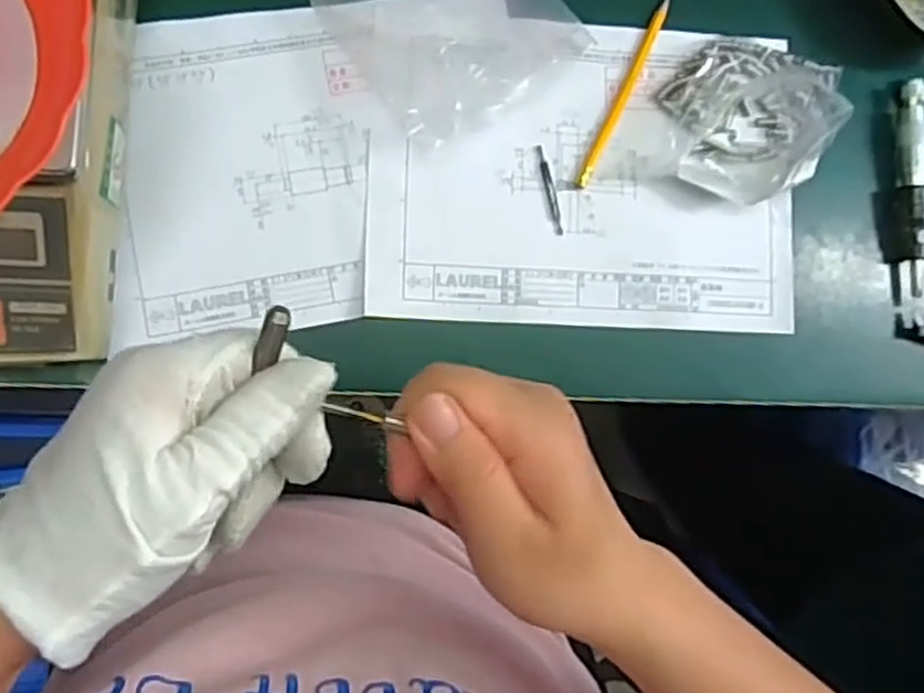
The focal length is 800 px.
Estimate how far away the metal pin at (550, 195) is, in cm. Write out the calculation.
Opposite edges: (539, 145), (559, 235)
Real span ≈ 6.3 cm
Span in pixels = √((559 − 539)² + (235 − 145)²) = 92 px
Distance = focal length × real span ÷ span in pixels = 800 × 6.3 ÷ 92 = 54.8 cm
